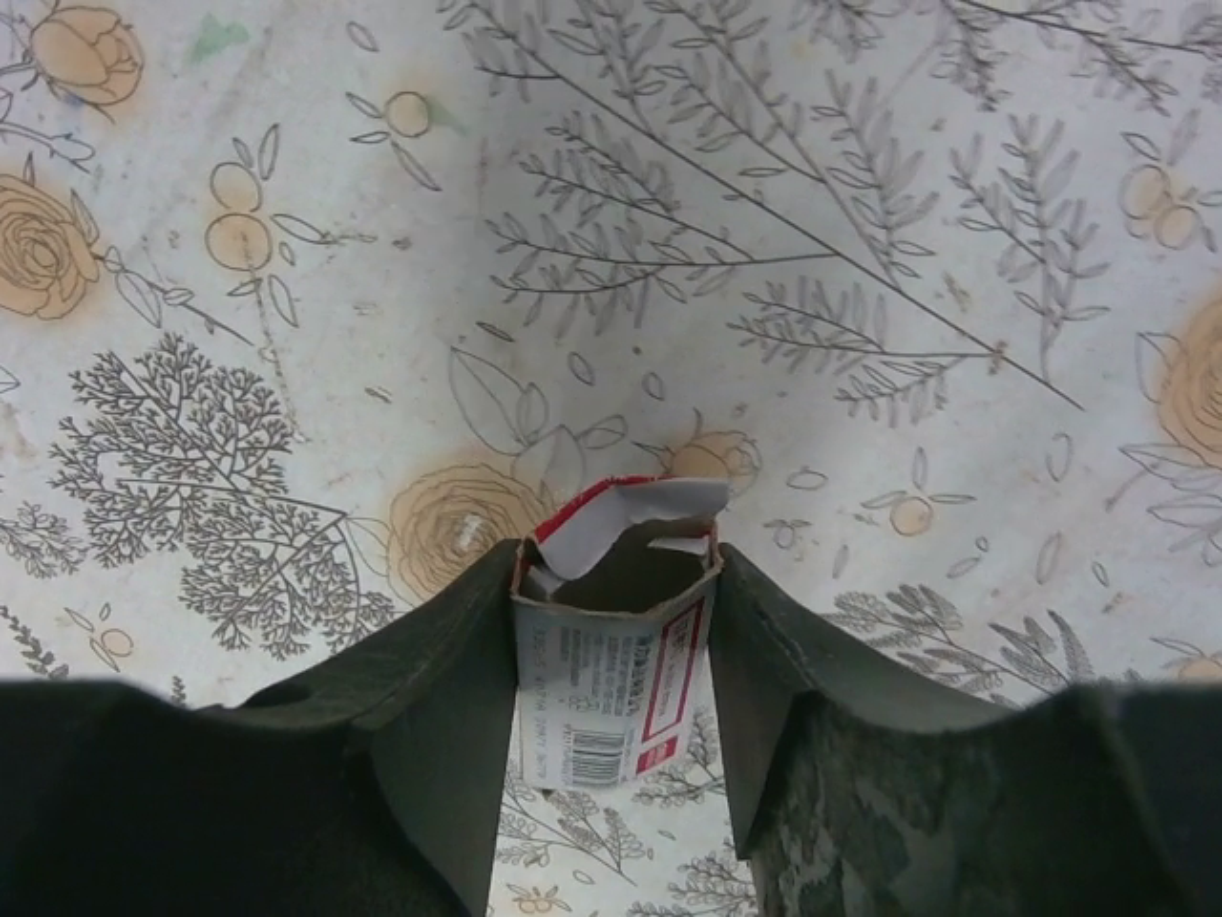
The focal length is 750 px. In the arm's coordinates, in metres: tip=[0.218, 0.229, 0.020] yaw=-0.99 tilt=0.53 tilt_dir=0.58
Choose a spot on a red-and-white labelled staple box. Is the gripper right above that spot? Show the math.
Red-and-white labelled staple box: at (611, 669)
Going straight down, the gripper lands at: (614, 560)
Offset right in the picture ≈ 0.000 m
Offset up in the picture ≈ -0.011 m
Picture right, in the arm's axes = (cos(yaw), sin(yaw)) = (cos(-0.99), sin(-0.99)) = (0.549, -0.836)
Picture up, in the arm's axes = (-sin(yaw), cos(yaw)) = (0.836, 0.549)
Move = offset right × picture right + offset up × picture up = 0.000 × (0.549, -0.836) + (-0.011) × (0.836, 0.549) = (-0.009, -0.006) m
Target = tip + move = (0.218, 0.229) + (-0.009, -0.006) = (0.209, 0.223) m
Length of the move = √((-0.009)² + (-0.006)²) = 0.011 m
Lined up (within 0.02 m)? 0.011 < 0.02, so yes
